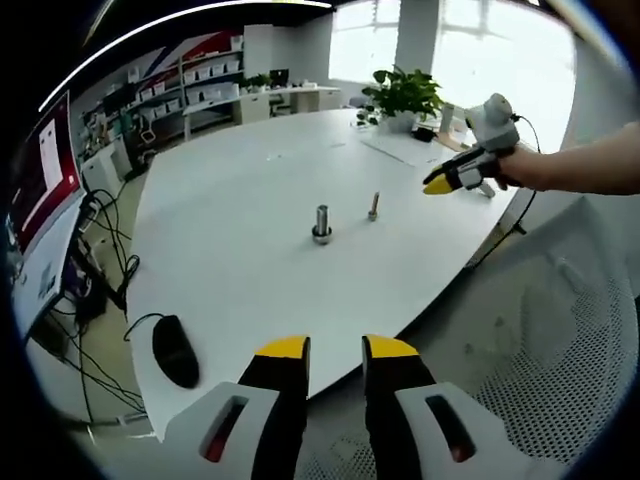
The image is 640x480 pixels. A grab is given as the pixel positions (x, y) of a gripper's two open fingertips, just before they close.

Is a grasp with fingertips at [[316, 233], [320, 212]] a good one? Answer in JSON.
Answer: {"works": true}

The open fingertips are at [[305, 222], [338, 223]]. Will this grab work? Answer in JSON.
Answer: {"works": true}

